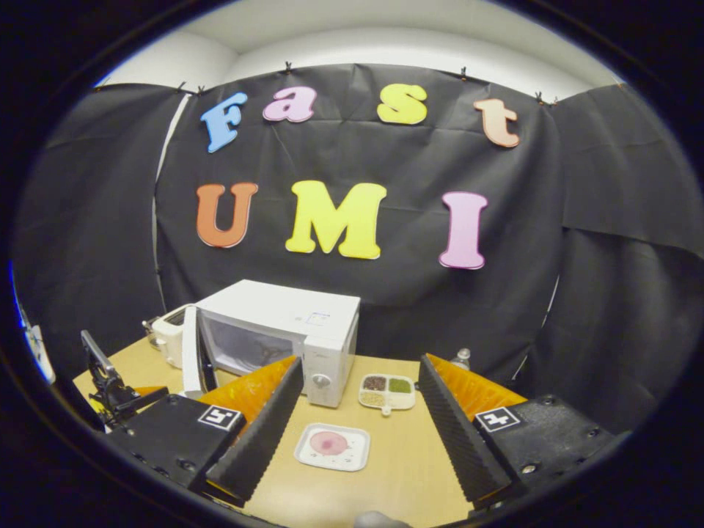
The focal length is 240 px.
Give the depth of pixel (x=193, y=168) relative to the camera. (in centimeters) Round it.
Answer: Estimated at 88 cm.
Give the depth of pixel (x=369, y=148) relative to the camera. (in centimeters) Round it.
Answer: Estimated at 79 cm.
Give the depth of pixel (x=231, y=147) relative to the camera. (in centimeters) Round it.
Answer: Estimated at 84 cm.
